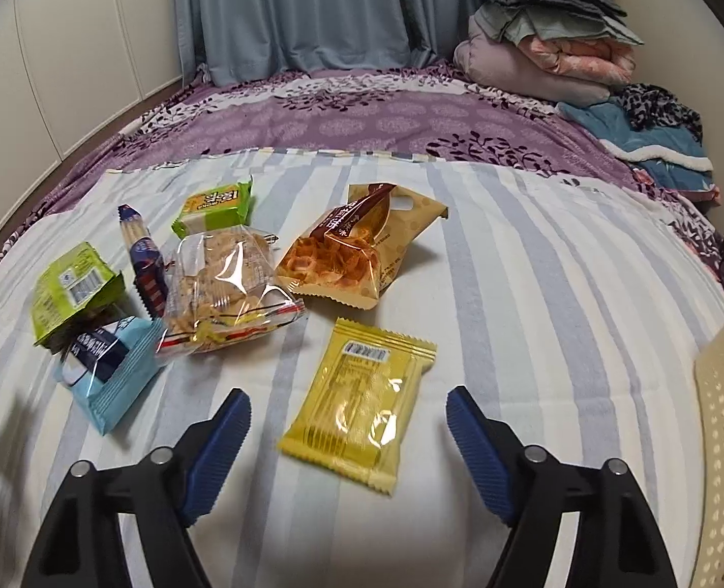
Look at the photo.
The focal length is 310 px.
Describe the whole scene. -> Several packaged snacks in wrappers of different colours are lying on a striped sheet on a bed, in front of a two-fingered gripper. Behind them is a purple patterned cover, with a blue-grey curtain at the back. Folded bedding and clothes are piled at the far right.
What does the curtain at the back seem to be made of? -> It seems to be made of fabric.
Please compute the straight-line distance between the tan waffle bag at (350, 248) and the spot at (460, 284). Tell me briefly. -> The distance is about 7.7 cm.
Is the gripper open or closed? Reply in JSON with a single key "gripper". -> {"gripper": "open"}
